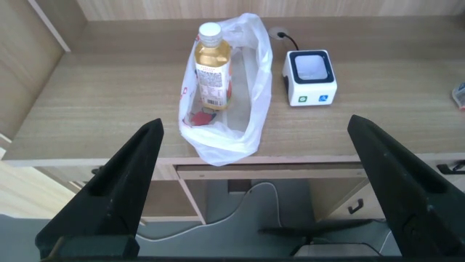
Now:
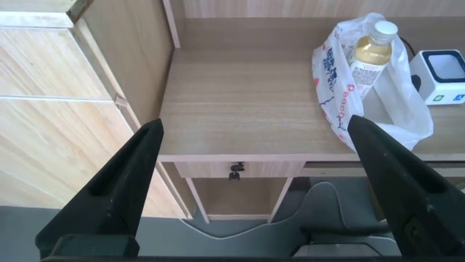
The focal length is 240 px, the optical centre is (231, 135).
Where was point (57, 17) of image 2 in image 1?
out of view
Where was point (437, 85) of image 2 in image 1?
[295, 86]
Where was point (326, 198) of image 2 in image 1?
[265, 198]
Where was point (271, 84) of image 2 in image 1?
[146, 87]
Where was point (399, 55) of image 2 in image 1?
[264, 56]
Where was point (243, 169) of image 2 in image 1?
hidden
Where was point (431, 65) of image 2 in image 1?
[296, 66]
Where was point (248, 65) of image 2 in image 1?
[131, 68]
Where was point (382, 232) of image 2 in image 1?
[317, 233]
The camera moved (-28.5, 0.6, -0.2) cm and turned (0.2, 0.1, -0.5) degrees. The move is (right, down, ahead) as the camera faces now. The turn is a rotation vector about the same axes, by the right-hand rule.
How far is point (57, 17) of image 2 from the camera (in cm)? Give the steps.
Match in image 1: out of view, so can't triangulate
Depth ≈ 26.2 cm
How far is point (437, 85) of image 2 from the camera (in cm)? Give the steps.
Match in image 1: (295, 86)
Lens distortion: small
With the camera's turn undone = (295, 86) rotated by (-0.2, -0.1, 0.5) degrees = (295, 87)
Shift in x = 295 − 437 = -142 px
Pixels from centre = 295 − 231 = 64 px
Depth = (focal length × move right − pixels from centre × move ahead) / shift = (240 × (-28.5) − 64 × (-0.2)) / (-142) = (-6840 − (-12.8)) / (-142) = -6827.2 / (-142) = 48.1 cm
